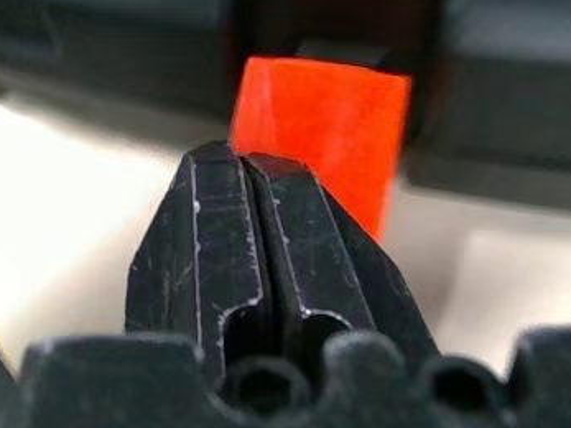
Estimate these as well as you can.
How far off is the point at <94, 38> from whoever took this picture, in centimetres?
About 12.4 centimetres
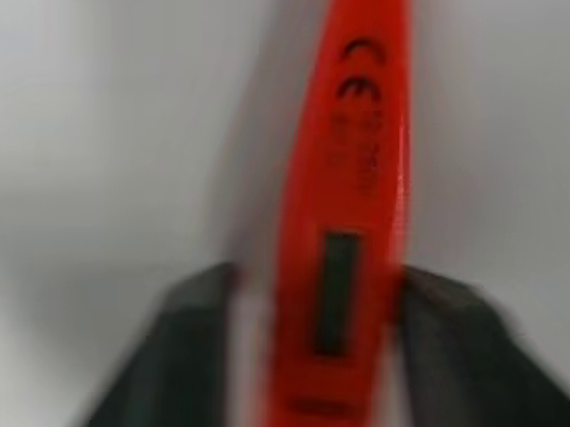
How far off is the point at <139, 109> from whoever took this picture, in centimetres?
About 9.3 centimetres
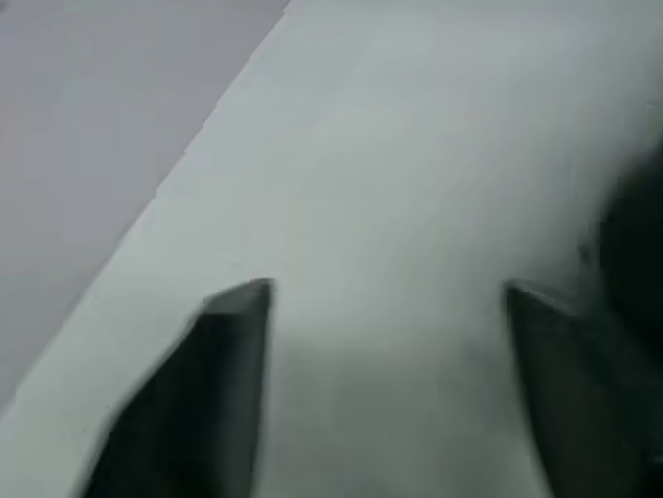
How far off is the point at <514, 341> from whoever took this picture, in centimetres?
About 10.4 centimetres
